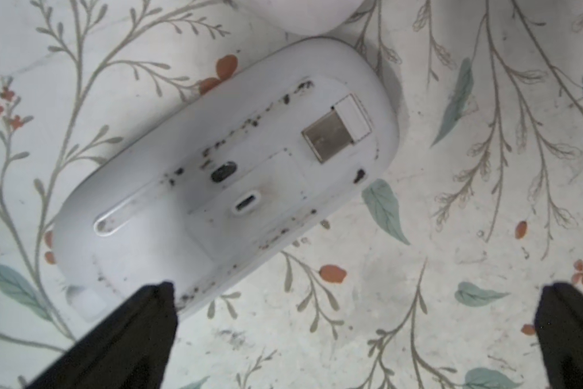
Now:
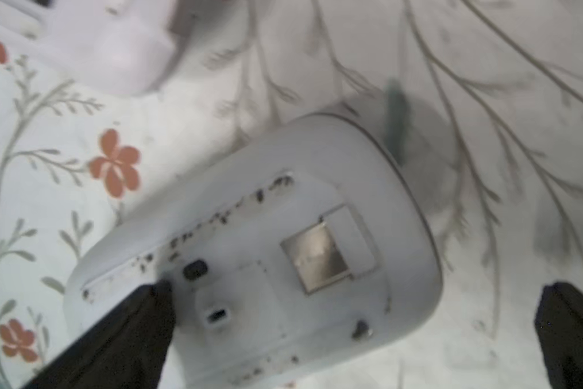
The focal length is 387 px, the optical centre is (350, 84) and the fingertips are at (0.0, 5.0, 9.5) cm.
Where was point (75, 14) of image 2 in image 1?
out of view
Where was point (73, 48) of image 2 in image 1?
out of view
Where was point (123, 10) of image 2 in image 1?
out of view
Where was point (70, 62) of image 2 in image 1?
out of view
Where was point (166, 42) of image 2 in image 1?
[359, 3]
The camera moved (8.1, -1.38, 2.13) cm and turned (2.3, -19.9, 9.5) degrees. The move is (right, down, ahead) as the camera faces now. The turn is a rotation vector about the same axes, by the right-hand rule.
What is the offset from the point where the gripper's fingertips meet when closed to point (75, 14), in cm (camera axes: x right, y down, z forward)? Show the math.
Match in image 1: out of view, so can't triangulate
Depth ≈ 8.8 cm
Right of the camera = (x - centre x) * depth / focal length = (75 - 350) * 8.8 / 387 = -6.3 cm
Down from the camera = (y - centre y) * depth / focal length = (14 - 84) * 8.8 / 387 = -1.6 cm
From the fingertips = (right, down, depth) - fingertips = (-6.3, -1.6, 8.8) - (0.0, 5.0, 9.5) = (-6.3, -6.6, -0.7) cm
Between the fingers? no
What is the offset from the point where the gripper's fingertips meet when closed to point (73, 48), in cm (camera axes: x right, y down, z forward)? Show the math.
Match in image 1: out of view, so can't triangulate
Depth ≈ 8.9 cm
Right of the camera = (x - centre x) * depth / focal length = (73 - 350) * 8.9 / 387 = -6.4 cm
Down from the camera = (y - centre y) * depth / focal length = (48 - 84) * 8.9 / 387 = -0.8 cm
From the fingertips = (right, down, depth) - fingertips = (-6.4, -0.8, 8.9) - (0.0, 5.0, 9.5) = (-6.4, -5.8, -0.6) cm
Between the fingers? no
